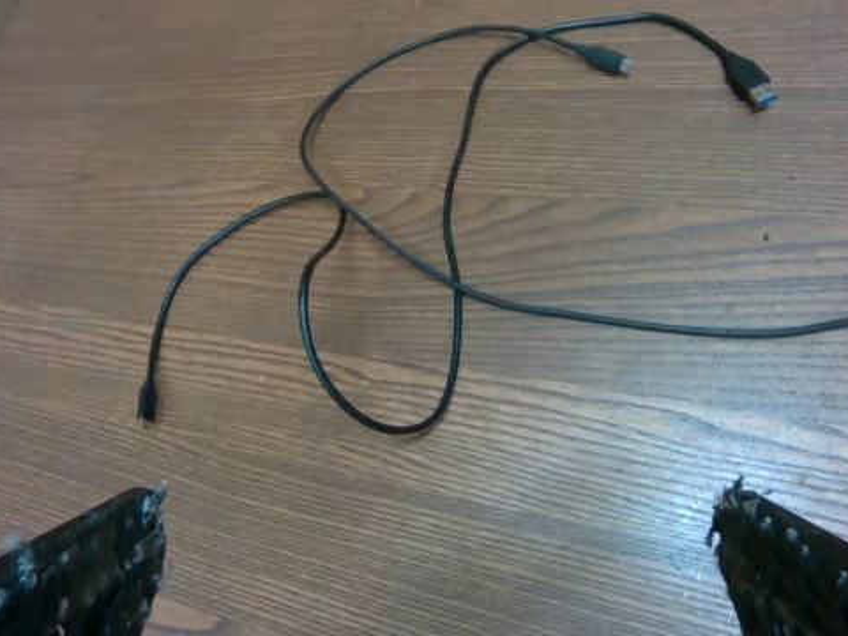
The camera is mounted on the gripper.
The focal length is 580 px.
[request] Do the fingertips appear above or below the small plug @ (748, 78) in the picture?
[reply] Below.
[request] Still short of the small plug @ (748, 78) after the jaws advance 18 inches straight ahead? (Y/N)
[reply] N.
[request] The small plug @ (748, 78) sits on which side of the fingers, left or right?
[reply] Right.
